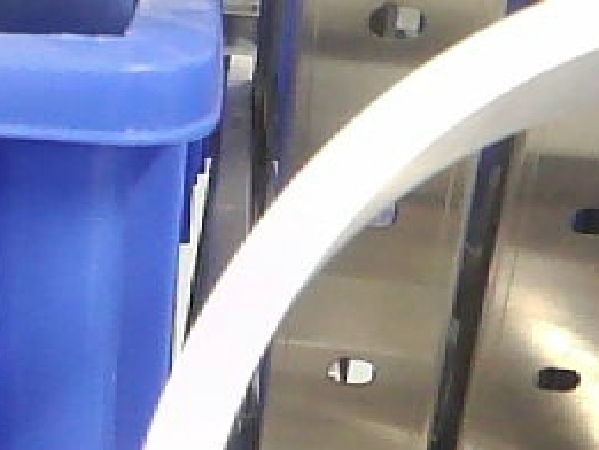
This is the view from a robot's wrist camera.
Okay, the surface at (535, 40) versus the surface at (556, 164): which one's closer to the camera? Return JSON.
Answer: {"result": "surface at (535, 40)"}
Need the closer of the surface at (418, 161) and the surface at (336, 278) to the camera. Return JSON.
Answer: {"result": "surface at (418, 161)"}
what depth is the surface at (336, 175) at
Give it in m. Return JSON.
Answer: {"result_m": 0.122}
depth check: the surface at (352, 267) vs the surface at (253, 281), which is farther
Return JSON.
Answer: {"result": "surface at (352, 267)"}
What is the true 3D distance from the surface at (556, 164) to the surface at (418, 161)? Give it in m. Return JSON.
Answer: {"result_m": 0.179}
